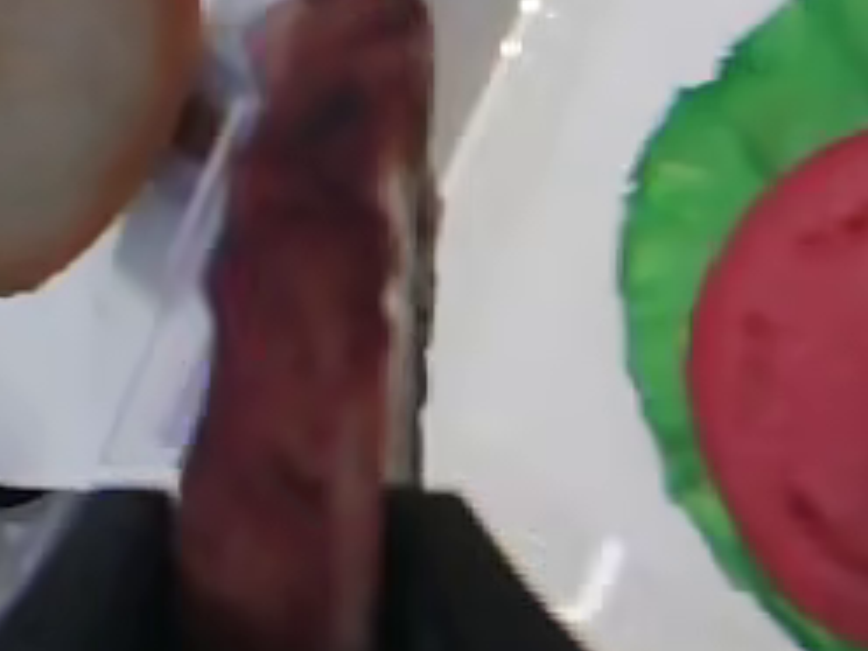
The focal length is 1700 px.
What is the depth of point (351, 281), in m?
0.11
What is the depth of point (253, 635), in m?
0.10
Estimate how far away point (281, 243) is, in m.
0.11
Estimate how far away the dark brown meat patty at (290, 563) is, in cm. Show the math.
Actual size ~ 1.3 cm
Endpoints: (177, 554), (383, 571)
Apparent size = sqrt((383 - 177)**2 + (571 - 554)**2) = 207 px
Depth = focal length * actual size / apparent size = 1700 * 1.3 / 207 = 10.7 cm
